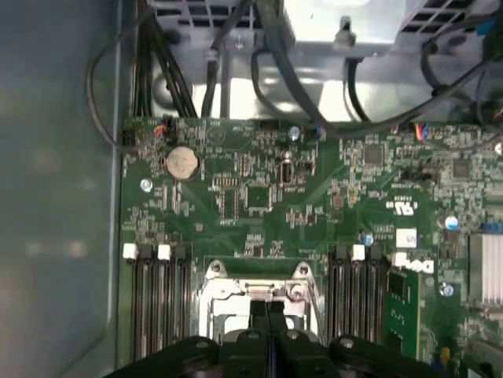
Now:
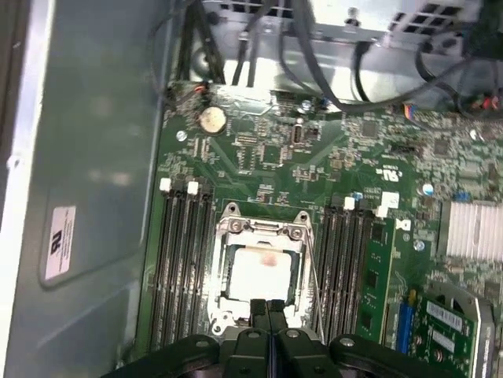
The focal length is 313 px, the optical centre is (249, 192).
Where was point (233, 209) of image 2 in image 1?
[217, 267]
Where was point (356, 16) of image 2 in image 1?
[349, 27]
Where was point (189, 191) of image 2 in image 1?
[161, 257]
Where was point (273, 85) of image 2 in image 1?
[252, 111]
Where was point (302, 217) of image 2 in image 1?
[302, 270]
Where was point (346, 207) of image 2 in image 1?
[355, 257]
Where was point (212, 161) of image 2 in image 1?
[186, 213]
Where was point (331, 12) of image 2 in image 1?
[315, 26]
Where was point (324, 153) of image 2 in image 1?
[321, 189]
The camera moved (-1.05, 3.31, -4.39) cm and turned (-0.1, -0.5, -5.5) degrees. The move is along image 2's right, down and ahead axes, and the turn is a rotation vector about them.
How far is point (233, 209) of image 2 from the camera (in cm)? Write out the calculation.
Same point in image 1: (217, 267)
Lens distortion: small
With the camera's turn undone = (217, 267) rotated by (0.1, 0.5, 5.5) degrees = (213, 263)
Parallax in y = 263 - 209 = 54 px
Pixels from centre = 263 - 192 = 71 px
Depth = (focal length · move down - pixels from centre · move ahead) / parallax = (313 · 3.31 - 71 · (-4.39)) / 54 = (1036.03 - (-311.69)) / 54 = 1347.72 / 54 = 25.0 cm
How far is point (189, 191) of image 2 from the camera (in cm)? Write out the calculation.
Same point in image 1: (161, 257)
Lens distortion: small
With the camera's turn undone = (161, 257) rotated by (0.1, 0.5, 5.5) degrees = (158, 248)
Parallax in y = 248 - 191 = 57 px
Pixels from centre = 248 - 192 = 56 px
Depth = (focal length · move down - pixels from centre · move ahead) / parallax = (313 · 3.31 - 56 · (-4.39)) / 57 = (1036.03 - (-245.84)) / 57 = 1281.87 / 57 = 22.5 cm
